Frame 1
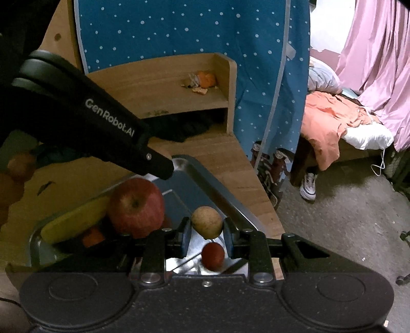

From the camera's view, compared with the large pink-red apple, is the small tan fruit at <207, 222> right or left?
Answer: right
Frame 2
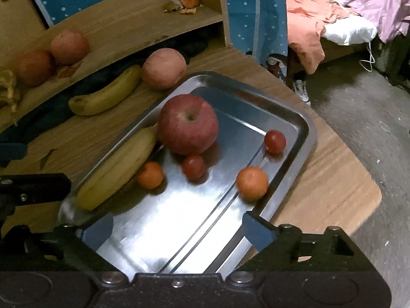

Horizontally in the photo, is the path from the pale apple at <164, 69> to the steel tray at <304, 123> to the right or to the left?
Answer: right
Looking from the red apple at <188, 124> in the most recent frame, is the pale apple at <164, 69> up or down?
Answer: up
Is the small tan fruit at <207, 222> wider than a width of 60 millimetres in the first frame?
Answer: No
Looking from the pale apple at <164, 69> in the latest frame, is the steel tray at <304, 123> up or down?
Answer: down
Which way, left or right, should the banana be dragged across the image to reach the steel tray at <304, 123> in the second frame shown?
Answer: right
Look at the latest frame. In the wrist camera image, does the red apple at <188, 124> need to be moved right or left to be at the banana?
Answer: left
